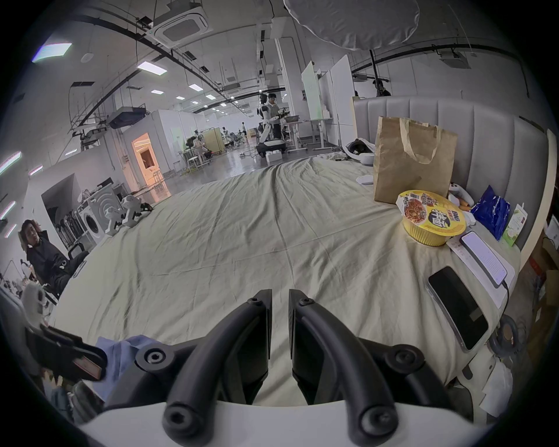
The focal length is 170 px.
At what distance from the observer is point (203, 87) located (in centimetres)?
500.0

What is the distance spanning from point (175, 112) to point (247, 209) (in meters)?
8.016

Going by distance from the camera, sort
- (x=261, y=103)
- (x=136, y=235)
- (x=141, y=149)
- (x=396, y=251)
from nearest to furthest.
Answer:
(x=396, y=251)
(x=136, y=235)
(x=261, y=103)
(x=141, y=149)

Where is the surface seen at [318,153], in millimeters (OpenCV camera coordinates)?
(817, -1467, 3208)

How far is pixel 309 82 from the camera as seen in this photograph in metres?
2.981

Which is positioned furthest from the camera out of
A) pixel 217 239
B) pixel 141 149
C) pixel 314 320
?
pixel 141 149

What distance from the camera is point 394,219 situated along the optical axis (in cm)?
35.4

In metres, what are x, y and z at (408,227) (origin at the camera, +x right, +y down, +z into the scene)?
(0.291, 0.007, 0.302)

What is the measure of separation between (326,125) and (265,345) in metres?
4.438

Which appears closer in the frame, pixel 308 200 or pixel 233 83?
pixel 308 200

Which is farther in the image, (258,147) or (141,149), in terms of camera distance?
(141,149)

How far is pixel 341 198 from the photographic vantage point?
49.0 cm

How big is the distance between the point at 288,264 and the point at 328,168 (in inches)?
23.22

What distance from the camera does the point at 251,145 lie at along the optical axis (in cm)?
570.4

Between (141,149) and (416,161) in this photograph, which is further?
(141,149)

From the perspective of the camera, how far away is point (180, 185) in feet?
12.723

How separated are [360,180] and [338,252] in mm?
371

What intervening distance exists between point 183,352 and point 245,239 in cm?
36.6

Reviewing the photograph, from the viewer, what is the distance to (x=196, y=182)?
3.643m

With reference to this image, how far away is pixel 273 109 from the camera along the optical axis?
3301mm

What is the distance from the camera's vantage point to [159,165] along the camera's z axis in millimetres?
5431

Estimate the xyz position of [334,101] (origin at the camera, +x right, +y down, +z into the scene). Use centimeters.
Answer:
(110.2, -243.9, 259.1)

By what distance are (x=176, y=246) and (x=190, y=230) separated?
82 mm
